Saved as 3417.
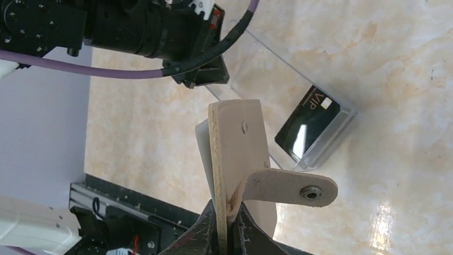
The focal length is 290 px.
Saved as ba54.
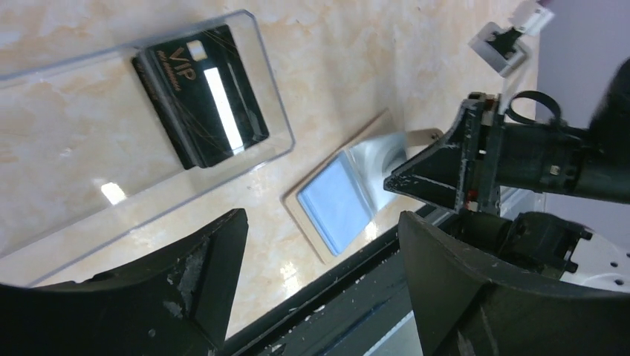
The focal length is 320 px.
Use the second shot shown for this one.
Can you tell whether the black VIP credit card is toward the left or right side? left
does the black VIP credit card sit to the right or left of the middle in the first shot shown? right
